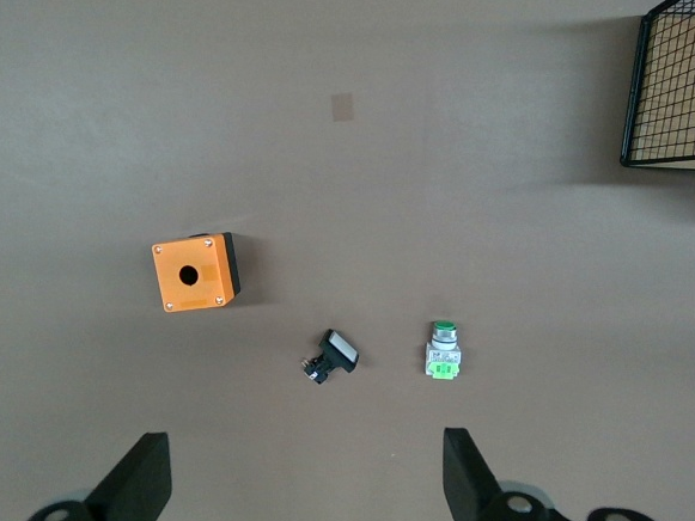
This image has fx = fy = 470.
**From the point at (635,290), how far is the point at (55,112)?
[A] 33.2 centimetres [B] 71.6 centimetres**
B

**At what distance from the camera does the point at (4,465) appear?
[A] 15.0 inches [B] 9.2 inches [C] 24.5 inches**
C

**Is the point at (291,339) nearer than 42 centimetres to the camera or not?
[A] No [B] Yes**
A

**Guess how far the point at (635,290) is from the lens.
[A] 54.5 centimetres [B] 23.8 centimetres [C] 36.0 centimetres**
A

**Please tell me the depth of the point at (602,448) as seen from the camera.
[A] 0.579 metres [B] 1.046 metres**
A

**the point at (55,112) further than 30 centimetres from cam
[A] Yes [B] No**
A

